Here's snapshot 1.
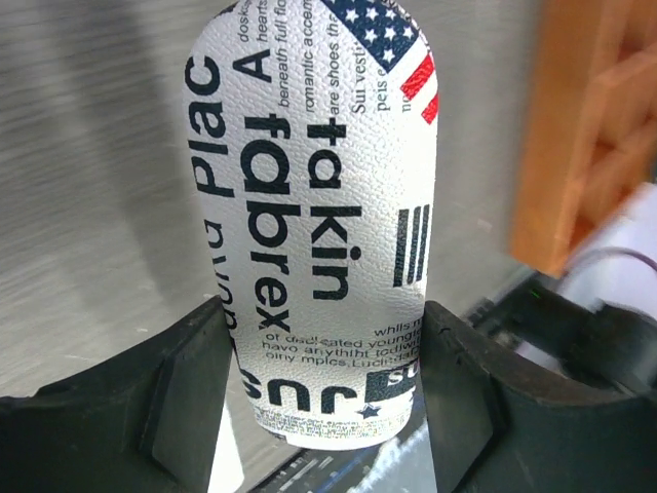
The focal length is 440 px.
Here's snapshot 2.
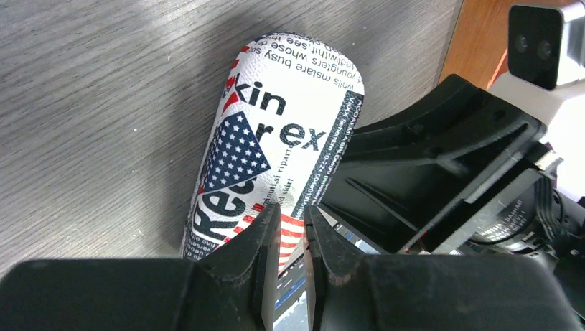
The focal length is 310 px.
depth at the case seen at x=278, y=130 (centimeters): 12.8
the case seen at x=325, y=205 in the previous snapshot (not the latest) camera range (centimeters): 10.3
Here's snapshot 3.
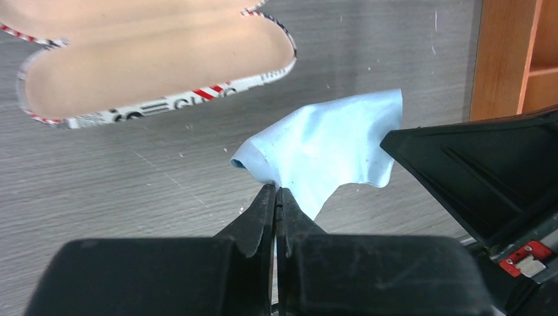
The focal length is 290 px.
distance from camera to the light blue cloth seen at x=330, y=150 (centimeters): 17.9
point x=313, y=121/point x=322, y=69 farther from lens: point x=322, y=69
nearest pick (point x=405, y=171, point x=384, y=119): point x=384, y=119
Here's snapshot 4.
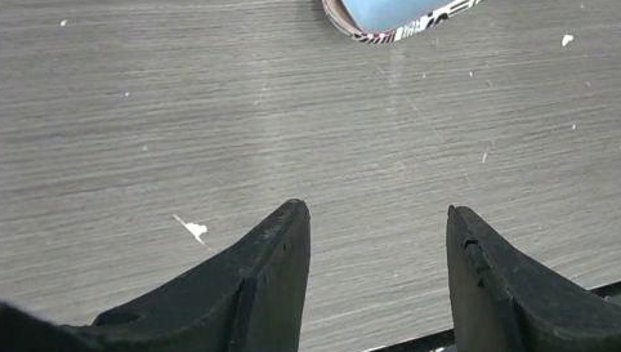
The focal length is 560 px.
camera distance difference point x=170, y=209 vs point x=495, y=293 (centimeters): 24.0
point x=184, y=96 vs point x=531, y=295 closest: point x=531, y=295
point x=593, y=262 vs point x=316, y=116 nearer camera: point x=316, y=116
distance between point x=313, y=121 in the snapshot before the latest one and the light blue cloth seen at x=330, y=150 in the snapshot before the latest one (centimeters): 2.1
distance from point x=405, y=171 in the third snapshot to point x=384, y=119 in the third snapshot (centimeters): 15.2
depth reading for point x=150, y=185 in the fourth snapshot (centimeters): 31.7
